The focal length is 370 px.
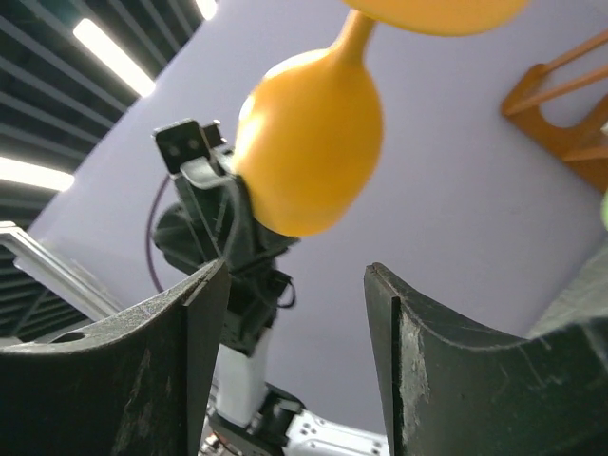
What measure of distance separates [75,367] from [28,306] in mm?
3715

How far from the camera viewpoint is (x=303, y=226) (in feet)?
0.70

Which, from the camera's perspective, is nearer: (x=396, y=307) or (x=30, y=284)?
(x=396, y=307)

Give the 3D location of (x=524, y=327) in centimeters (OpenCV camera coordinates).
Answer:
(41.2, 19.6, 71.3)

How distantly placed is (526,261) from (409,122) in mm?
348

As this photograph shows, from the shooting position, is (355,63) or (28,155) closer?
(355,63)

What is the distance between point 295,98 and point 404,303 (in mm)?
104

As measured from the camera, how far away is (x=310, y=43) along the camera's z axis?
28.51 inches

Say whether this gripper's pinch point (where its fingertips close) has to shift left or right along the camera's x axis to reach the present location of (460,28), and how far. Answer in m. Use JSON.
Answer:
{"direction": "right", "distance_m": 0.038}

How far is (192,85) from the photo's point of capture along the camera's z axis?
74.7 cm

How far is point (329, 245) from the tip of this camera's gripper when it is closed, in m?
0.59

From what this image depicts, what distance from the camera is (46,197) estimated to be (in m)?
2.98

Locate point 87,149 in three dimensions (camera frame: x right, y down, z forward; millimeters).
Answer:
(-1867, -633, 3095)

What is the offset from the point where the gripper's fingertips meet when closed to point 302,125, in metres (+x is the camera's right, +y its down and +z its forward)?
(-0.001, -0.060, 0.014)

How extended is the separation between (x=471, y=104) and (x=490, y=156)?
0.339ft

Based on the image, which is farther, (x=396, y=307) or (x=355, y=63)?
(x=355, y=63)

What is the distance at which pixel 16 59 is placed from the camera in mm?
2215

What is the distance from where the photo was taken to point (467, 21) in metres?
0.09

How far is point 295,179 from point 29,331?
3.85 metres

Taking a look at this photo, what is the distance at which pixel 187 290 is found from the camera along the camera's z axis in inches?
4.35

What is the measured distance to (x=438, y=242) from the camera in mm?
718

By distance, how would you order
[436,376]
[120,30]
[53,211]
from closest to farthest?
[436,376] → [53,211] → [120,30]

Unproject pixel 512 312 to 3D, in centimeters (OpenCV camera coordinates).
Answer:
(38.8, 16.7, 71.4)

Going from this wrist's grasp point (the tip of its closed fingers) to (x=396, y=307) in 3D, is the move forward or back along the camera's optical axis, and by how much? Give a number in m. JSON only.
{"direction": "back", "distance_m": 0.053}

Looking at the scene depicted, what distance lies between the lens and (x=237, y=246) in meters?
0.25

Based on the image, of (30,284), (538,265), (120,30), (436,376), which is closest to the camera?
(436,376)

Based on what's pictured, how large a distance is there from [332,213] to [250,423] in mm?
438
